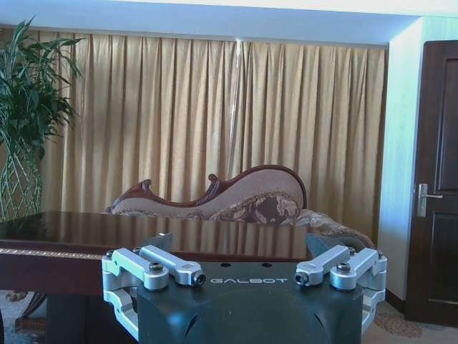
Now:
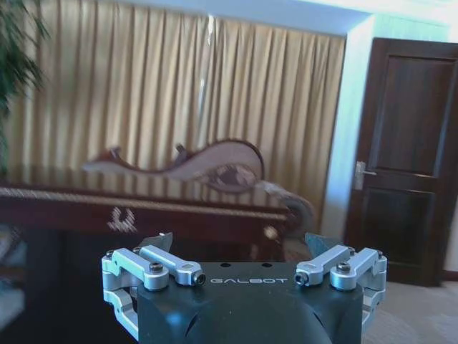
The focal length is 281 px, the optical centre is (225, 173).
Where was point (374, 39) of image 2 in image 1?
[426, 43]
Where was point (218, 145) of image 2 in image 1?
[253, 172]
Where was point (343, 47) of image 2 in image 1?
[384, 58]
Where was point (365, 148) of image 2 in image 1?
[426, 167]
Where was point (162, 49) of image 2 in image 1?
[191, 77]
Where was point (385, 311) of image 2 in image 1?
out of view
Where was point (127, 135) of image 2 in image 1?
[158, 166]
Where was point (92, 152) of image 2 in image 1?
[126, 187]
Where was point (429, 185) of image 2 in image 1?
out of view
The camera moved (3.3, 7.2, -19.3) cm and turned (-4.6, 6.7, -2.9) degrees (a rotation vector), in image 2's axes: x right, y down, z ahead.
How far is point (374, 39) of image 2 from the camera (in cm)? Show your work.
Match in image 1: (426, 43)
Lens distortion: small
Corrected for the turn = (426, 43) rotated by (4.6, -6.7, 2.9) degrees = (393, 35)
Disparity in x = 393 − 374 = 19 px
Pixels from centre = 393 − 225 = 168 px
Depth = (focal length × move right − pixels from centre × move ahead) / disparity = (281 × 3.3 − 168 × (-19.3)) / 19 = (927.3 − (-3242.4)) / 19 = 4169.7 / 19 = 219.5 cm
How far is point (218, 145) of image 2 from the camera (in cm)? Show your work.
Match in image 1: (253, 172)
Lens distortion: small
Corrected for the turn = (253, 172) rotated by (4.6, -6.7, 2.9) degrees = (221, 150)
Disparity in y = 150 − 145 = 5 px, too small to triangulate
Depth ≈ 257.5 cm
